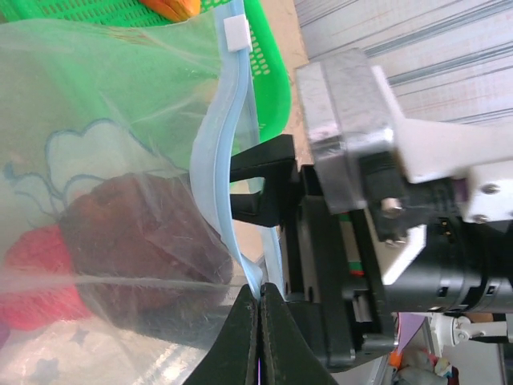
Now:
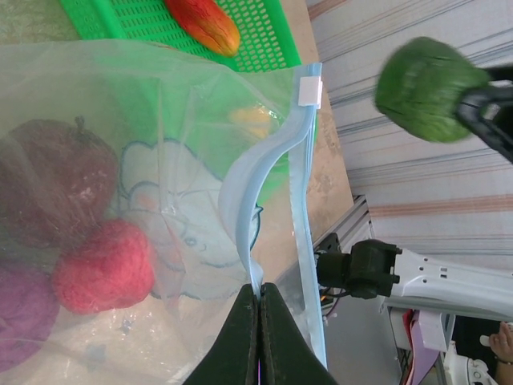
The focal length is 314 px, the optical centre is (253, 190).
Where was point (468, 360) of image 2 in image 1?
[453, 320]
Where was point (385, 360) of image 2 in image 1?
hidden
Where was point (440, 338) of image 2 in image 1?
hidden
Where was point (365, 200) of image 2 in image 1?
hidden
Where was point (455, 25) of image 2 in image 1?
out of view
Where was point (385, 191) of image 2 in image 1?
hidden
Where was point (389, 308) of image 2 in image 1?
hidden
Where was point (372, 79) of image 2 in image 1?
[356, 43]
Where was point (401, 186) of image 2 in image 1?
hidden
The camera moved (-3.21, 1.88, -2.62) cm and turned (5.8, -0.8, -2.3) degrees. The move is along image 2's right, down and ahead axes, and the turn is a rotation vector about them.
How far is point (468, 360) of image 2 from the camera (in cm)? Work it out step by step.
Match in image 1: (453, 320)
Lens distortion: small
Corrected for the turn = (453, 320) rotated by (-5.8, 0.8, 2.3) degrees = (463, 369)
Shift in y = 369 − 360 = 9 px, too small to triangulate
Depth by eye ≈ 115.3 cm
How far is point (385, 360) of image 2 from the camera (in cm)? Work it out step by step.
Match in image 1: hidden, so can't triangulate
Depth by eye ≈ 80.5 cm
